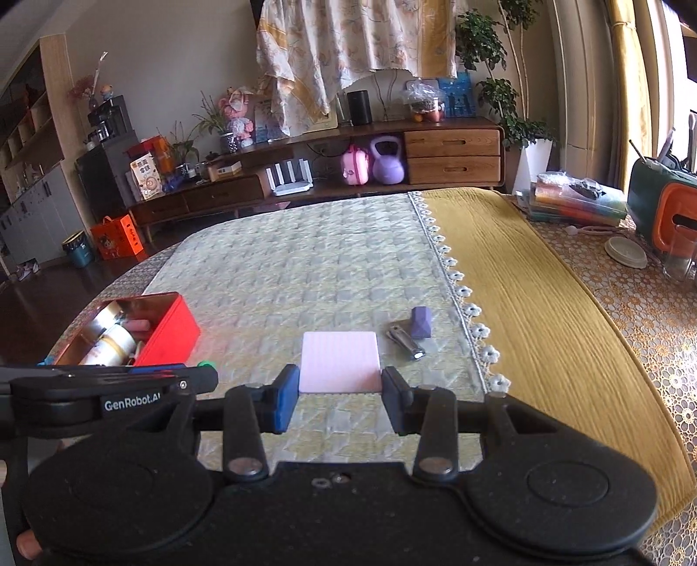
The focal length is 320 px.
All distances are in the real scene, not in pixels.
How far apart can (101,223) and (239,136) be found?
52.37 inches

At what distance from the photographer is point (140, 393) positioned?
11.4cm

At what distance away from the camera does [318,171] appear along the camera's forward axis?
1.931 m

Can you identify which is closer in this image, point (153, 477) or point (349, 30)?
point (153, 477)

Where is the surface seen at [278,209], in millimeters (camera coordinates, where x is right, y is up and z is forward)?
(-418, 579, 2056)

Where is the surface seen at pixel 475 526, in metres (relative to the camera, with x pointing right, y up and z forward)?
(0.022, -0.037, 0.040)

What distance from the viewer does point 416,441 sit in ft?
0.767

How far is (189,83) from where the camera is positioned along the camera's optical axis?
1.669 m

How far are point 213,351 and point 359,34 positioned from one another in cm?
177.0

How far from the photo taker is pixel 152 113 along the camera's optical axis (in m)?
1.832

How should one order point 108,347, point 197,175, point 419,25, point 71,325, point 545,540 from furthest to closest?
point 197,175
point 419,25
point 71,325
point 108,347
point 545,540

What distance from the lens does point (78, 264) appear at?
7.168ft

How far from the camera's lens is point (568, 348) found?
0.269 meters

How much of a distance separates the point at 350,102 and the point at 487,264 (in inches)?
63.55

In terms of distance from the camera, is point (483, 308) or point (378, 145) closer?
point (483, 308)

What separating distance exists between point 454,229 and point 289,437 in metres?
0.406

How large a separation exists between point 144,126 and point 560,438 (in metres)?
2.778

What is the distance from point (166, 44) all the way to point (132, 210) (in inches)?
49.84

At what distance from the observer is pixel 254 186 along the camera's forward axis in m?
1.770

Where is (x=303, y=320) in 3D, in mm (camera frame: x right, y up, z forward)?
(-45, -27, 382)

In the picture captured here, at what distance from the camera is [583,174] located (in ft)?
4.163

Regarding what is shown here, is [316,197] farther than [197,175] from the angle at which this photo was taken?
No

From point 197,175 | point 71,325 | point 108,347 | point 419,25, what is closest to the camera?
point 108,347
